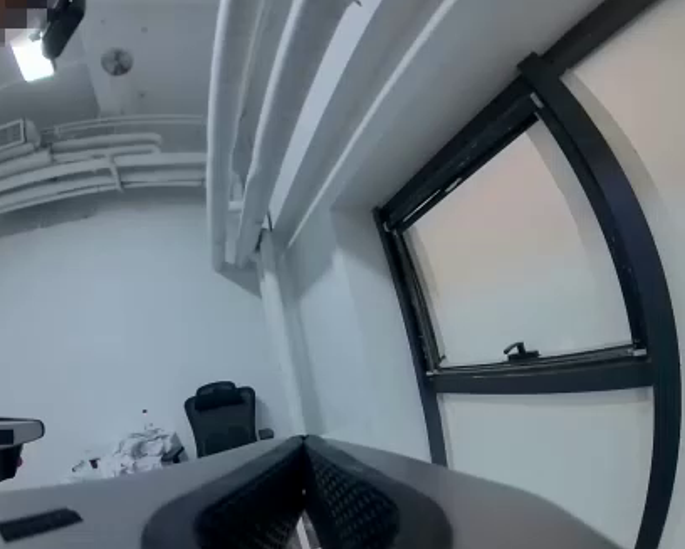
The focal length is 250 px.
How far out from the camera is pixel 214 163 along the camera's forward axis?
3.108 ft

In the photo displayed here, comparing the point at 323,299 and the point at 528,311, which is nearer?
the point at 528,311

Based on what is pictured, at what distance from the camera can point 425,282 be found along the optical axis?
1.145m

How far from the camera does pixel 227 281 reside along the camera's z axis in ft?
5.902

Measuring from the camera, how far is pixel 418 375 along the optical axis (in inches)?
42.51

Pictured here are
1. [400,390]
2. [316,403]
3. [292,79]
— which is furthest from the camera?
[316,403]

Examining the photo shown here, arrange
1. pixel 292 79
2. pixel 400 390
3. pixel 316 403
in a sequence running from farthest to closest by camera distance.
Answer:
pixel 316 403, pixel 400 390, pixel 292 79

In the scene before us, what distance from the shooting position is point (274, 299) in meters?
1.504

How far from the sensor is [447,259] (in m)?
1.027

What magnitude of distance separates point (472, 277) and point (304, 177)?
2.949 feet

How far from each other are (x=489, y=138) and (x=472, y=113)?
0.117m

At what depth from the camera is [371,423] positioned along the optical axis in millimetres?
955

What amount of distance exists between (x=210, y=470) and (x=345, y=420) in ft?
4.182

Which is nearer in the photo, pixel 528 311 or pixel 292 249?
pixel 528 311

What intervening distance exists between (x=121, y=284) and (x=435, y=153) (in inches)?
79.23

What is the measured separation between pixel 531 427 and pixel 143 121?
8.882ft

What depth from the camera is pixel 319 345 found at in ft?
4.503

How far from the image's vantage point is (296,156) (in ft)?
3.928

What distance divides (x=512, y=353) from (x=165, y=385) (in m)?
1.897

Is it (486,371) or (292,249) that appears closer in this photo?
(486,371)

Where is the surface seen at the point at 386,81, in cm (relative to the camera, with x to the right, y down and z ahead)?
(16.8, -67.4, 79.6)

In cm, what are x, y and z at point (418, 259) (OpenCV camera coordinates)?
(35.1, -7.3, 116.6)

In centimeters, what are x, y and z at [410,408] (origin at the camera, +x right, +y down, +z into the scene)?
(31.3, 58.2, 101.7)
